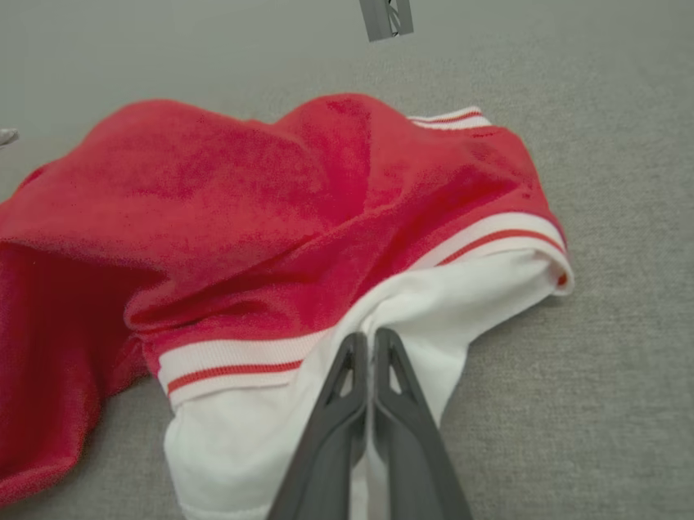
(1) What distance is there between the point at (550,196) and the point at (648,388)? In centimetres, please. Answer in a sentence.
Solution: The real-world distance between the point at (550,196) and the point at (648,388) is approximately 8.6 cm.
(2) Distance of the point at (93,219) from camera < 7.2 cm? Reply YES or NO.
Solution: NO
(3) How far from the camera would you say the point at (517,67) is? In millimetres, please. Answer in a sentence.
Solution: From the viewpoint of this photo, the point at (517,67) is 248 mm away.
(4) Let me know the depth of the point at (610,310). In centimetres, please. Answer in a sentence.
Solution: The depth of the point at (610,310) is 12.7 cm.
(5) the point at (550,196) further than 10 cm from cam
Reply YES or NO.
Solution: YES
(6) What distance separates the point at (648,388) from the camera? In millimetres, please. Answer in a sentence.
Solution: The point at (648,388) has a depth from the camera of 109 mm.
